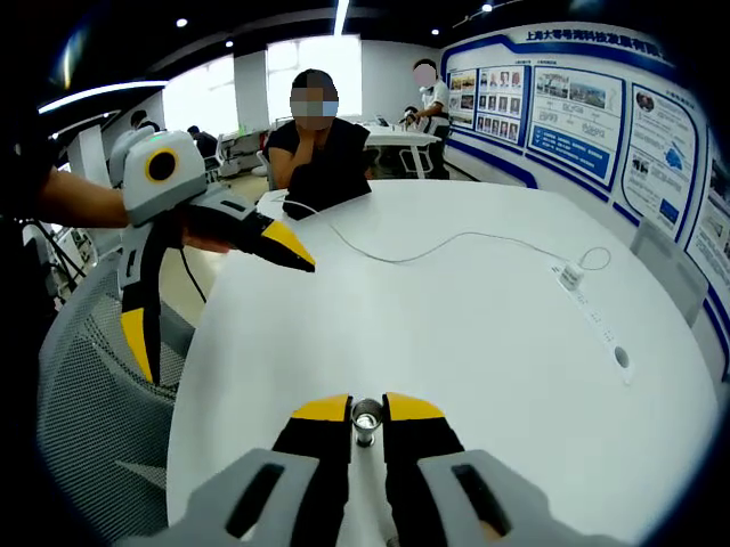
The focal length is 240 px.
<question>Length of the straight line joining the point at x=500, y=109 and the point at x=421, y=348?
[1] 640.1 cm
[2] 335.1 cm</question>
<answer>[2] 335.1 cm</answer>
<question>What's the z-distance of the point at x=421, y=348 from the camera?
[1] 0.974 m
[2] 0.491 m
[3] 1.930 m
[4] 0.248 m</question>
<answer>[4] 0.248 m</answer>
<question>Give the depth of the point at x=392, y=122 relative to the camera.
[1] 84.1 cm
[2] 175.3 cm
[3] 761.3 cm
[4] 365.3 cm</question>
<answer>[4] 365.3 cm</answer>
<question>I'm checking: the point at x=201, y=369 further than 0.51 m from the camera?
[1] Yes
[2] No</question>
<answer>[2] No</answer>
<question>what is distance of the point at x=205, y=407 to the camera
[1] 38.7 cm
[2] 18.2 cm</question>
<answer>[2] 18.2 cm</answer>
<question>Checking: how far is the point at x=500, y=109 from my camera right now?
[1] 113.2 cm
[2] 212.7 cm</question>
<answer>[2] 212.7 cm</answer>
